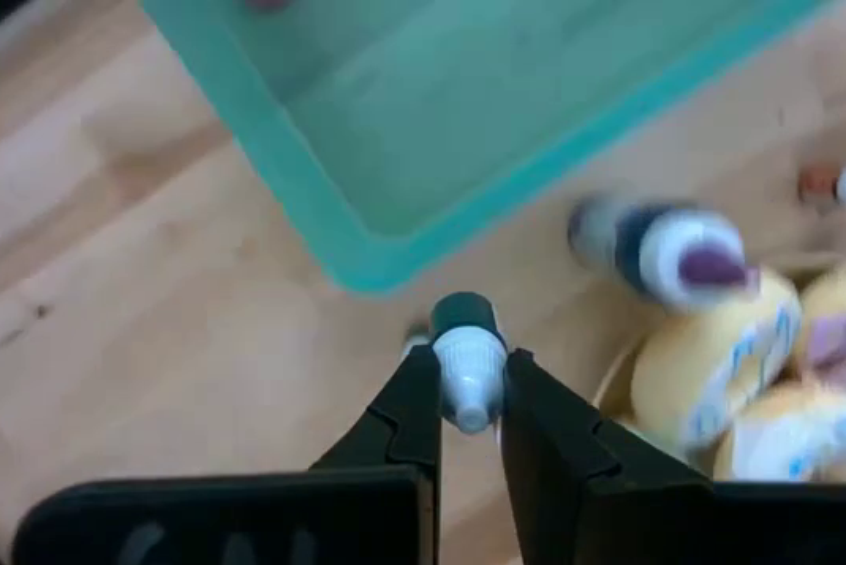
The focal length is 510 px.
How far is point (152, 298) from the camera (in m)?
0.25
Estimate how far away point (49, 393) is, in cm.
26.0
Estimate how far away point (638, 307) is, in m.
0.26
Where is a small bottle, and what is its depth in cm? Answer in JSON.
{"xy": [672, 246], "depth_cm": 15.3}
